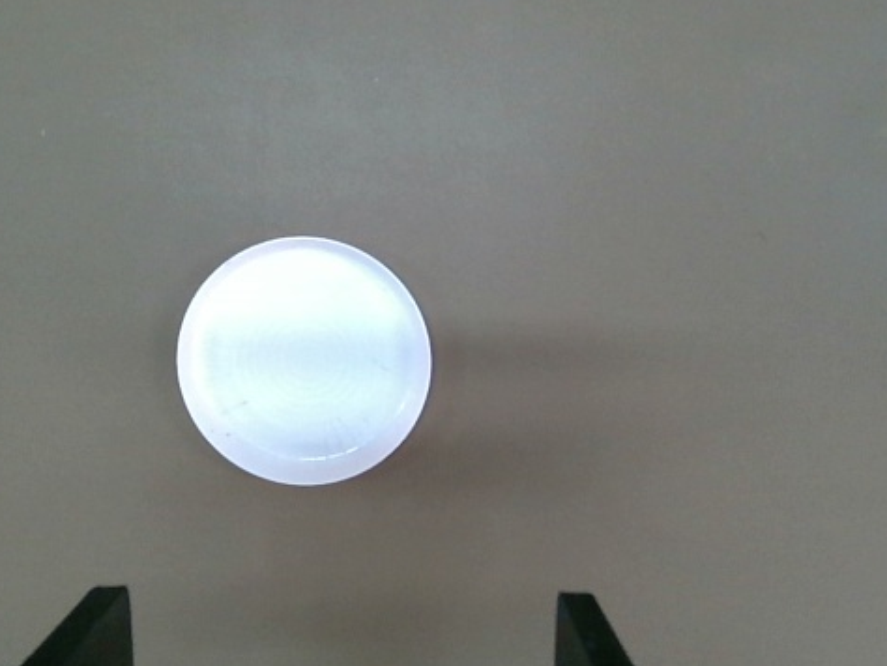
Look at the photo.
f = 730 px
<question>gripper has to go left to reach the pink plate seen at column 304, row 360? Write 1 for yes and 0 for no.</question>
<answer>1</answer>
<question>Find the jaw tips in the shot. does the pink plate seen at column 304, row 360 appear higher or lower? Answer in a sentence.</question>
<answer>The pink plate seen at column 304, row 360 is higher in the shot.</answer>
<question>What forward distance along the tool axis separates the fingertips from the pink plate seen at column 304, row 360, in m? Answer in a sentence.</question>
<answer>The forward distance from the fingertips along the tool axis to the pink plate seen at column 304, row 360 is 0.379 meters.</answer>
